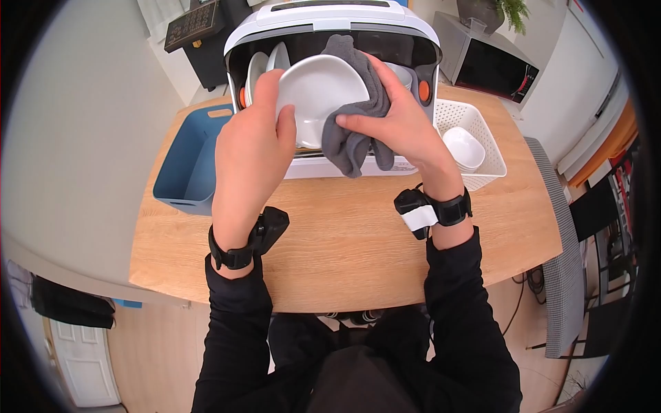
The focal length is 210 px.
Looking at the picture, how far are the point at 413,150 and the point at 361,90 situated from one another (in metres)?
0.081

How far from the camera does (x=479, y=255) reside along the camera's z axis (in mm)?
238

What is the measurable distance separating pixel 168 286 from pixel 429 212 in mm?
513

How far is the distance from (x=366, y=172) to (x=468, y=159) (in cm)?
22.7

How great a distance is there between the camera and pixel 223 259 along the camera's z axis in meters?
0.191

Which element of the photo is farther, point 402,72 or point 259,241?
point 402,72

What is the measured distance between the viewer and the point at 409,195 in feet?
0.775

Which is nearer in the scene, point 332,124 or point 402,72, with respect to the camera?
point 332,124

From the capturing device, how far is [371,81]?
0.184 metres

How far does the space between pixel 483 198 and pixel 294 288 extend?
434mm

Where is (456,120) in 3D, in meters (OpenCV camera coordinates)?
(0.326, -0.196, 0.411)

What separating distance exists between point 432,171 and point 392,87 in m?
0.097

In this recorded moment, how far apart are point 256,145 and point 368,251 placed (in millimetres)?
272

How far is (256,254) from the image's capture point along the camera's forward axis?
26.2 centimetres

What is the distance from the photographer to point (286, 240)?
1.227ft

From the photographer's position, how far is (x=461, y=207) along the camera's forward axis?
20.5 cm

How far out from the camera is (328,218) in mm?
388

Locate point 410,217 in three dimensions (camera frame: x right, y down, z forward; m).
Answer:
(0.105, 0.019, 0.237)

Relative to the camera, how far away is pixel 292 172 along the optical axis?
1.370 feet

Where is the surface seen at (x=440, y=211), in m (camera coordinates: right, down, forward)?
(0.138, 0.012, 0.221)
